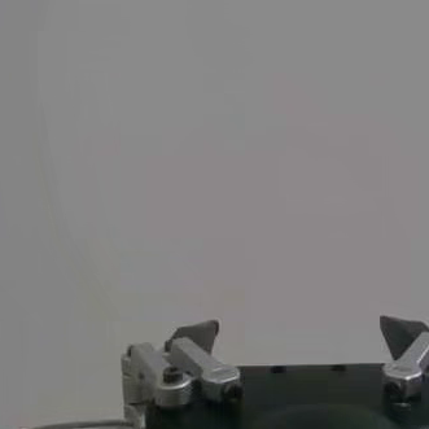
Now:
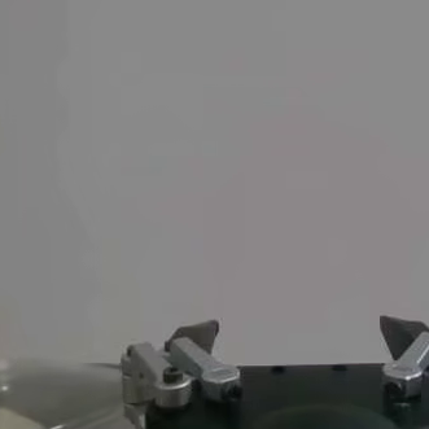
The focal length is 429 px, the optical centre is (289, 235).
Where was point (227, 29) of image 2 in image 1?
[221, 61]
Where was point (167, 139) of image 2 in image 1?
[169, 176]
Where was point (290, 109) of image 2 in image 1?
[290, 136]
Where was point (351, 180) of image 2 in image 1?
[357, 204]
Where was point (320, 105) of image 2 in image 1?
[320, 130]
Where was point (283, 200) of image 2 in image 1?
[288, 229]
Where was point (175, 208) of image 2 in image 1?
[180, 244]
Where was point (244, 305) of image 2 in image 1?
[255, 338]
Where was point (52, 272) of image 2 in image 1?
[62, 318]
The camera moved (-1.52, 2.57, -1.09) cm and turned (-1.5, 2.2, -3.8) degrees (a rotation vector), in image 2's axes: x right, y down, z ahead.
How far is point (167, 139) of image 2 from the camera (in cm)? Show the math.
Same point in image 1: (169, 176)
Lens distortion: small
Without the rotation = (169, 176) rotated by (1.5, -2.2, 3.8) degrees = (155, 155)
Disparity in y = 155 - 139 = 16 px
Pixels from centre = 155 - 235 = -80 px
Depth = (focal length * move down - pixels from centre * move ahead) / disparity = (429 * 2.57 - (-80) * (-1.09)) / 16 = (1102.53 - 87.2) / 16 = 1015.33 / 16 = 63.5 cm
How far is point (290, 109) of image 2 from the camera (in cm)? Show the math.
Same point in image 1: (290, 136)
Lens distortion: small
Without the rotation = (290, 136) rotated by (1.5, -2.2, 3.8) degrees = (280, 124)
Disparity in y = 124 - 109 = 15 px
Pixels from centre = 124 - 235 = -111 px
Depth = (focal length * move down - pixels from centre * move ahead) / disparity = (429 * 2.57 - (-111) * (-1.09)) / 15 = (1102.53 - 120.99) / 15 = 981.54 / 15 = 65.4 cm
